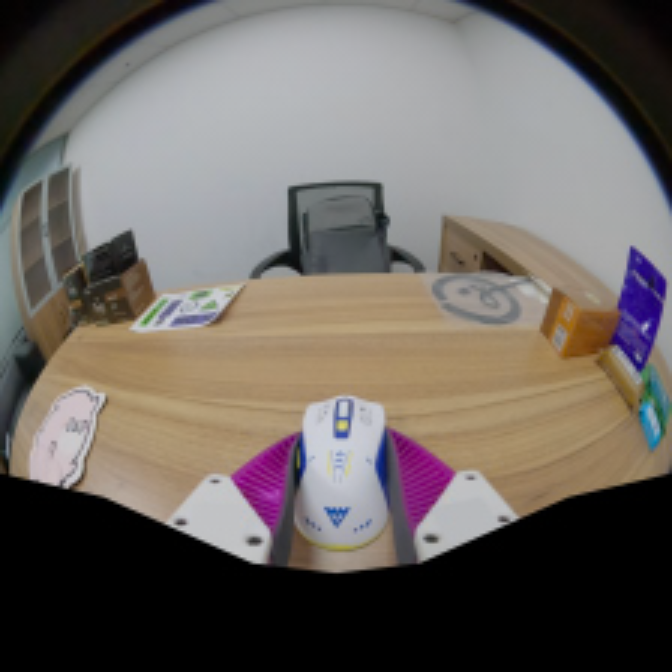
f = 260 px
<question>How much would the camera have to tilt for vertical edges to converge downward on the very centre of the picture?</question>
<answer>55°</answer>
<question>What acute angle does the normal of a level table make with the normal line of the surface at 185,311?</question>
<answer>1°</answer>
